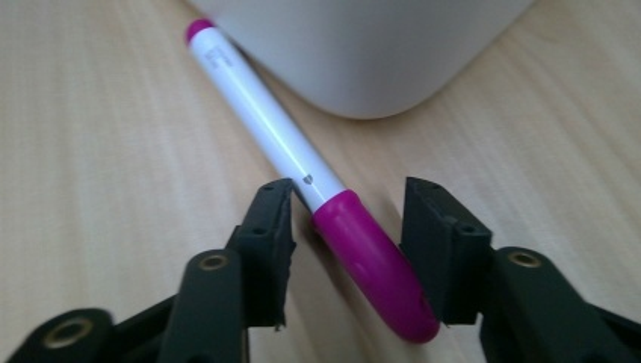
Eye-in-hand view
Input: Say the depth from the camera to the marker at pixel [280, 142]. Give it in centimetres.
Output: I'd say 10.9cm.
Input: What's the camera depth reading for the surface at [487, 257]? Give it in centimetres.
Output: Roughly 6.6cm from the viewpoint.
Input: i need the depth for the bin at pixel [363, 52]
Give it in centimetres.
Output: Estimated at 8.4cm.
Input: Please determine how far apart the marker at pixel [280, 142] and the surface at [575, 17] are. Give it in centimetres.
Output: approx 13.6cm
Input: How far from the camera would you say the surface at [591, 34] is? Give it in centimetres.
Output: I'd say 13.5cm.
